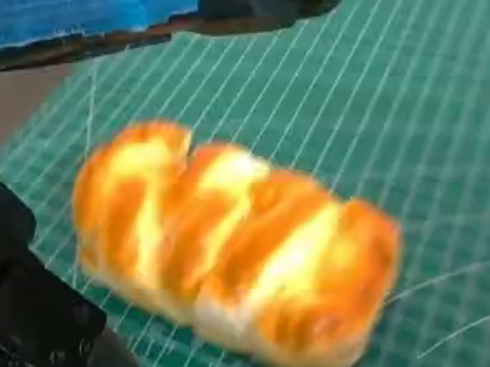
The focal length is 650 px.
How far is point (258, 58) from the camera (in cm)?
30.9
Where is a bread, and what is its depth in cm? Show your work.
Pixel: (228, 244)
Edges: (78, 179), (380, 311)
Size in pixels = √((380 − 78)² + (311 − 179)²) = 330 px
Actual size ≈ 10.9 cm
Depth = focal length × actual size ÷ size in pixels = 650 × 10.9 ÷ 330 = 21.5 cm
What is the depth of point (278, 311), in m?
0.191
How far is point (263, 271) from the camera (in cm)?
19.3
